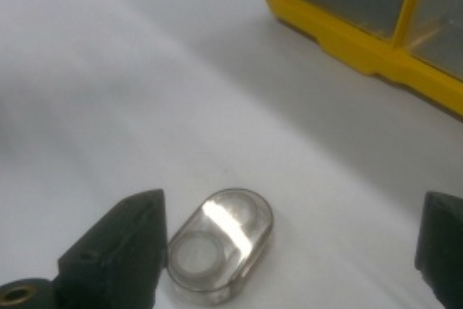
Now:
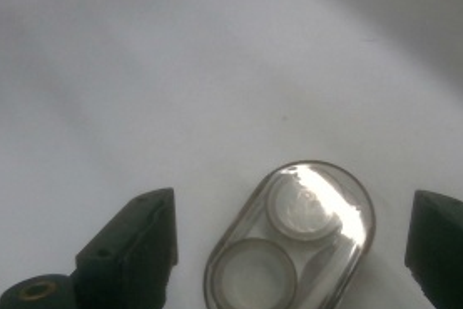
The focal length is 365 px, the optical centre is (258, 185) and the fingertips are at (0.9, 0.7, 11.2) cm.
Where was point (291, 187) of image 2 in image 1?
[224, 203]
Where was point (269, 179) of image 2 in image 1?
[211, 200]
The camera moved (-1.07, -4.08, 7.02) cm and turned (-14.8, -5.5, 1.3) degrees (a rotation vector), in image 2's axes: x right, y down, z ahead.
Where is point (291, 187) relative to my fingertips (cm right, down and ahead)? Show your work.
Same point in image 1: (224, 203)
Lens distortion: small
Corrected for the turn = (224, 203) rotated by (14.8, 5.5, -1.3) degrees = (258, 108)
Parallax in y = 108 - 187 = -79 px
Pixels from centre = 108 - 185 = -77 px
Depth = (focal length * move down - pixels from centre * move ahead) / parallax = (365 * (-4.08) - (-77) * 7.02) / (-79) = (-1489.2 - (-540.54)) / (-79) = -948.66 / (-79) = 12.0 cm
Right of the camera = (x - centre x) * depth / focal length = (291 - 258) * 12.0 / 365 = 1.1 cm
Down from the camera = (y - centre y) * depth / focal length = (187 - 185) * 12.0 / 365 = 0.1 cm
Offset = (right, down, depth) - fingertips = (1.1, 0.1, 12.0) - (0.9, 0.7, 11.2) = (0.2, -0.6, 0.8) cm
If I closed now, would that point be between the fingertips? maybe
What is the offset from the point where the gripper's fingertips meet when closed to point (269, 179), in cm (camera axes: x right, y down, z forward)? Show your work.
Same point in image 1: (211, 200)
Lens distortion: small
Corrected for the turn = (211, 200) rotated by (14.8, 5.5, -1.3) degrees = (245, 105)
Parallax in y = 105 - 179 = -74 px
Pixels from centre = 105 - 185 = -80 px
Depth = (focal length * move down - pixels from centre * move ahead) / parallax = (365 * (-4.08) - (-80) * 7.02) / (-74) = (-1489.2 - (-561.6)) / (-74) = -927.6 / (-74) = 12.5 cm
Right of the camera = (x - centre x) * depth / focal length = (269 - 258) * 12.5 / 365 = 0.4 cm
Down from the camera = (y - centre y) * depth / focal length = (179 - 185) * 12.5 / 365 = -0.2 cm
Offset = (right, down, depth) - fingertips = (0.4, -0.2, 12.5) - (0.9, 0.7, 11.2) = (-0.5, -0.9, 1.3) cm
If I closed now, would that point be between the fingertips? maybe
